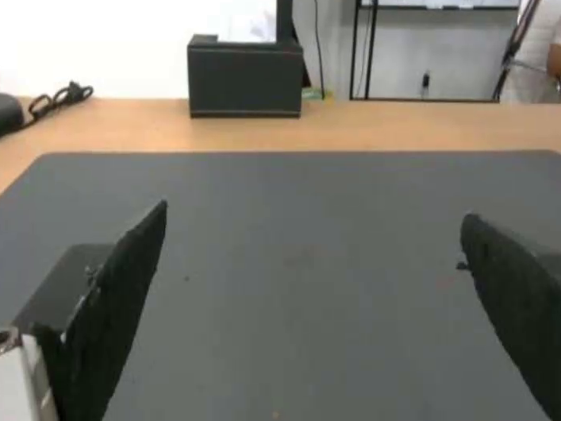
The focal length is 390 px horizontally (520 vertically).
* **the black tissue box at (236, 79) actual length:** 20.0 centimeters
* **camera range to the black tissue box at (236, 79):** 68.7 centimeters
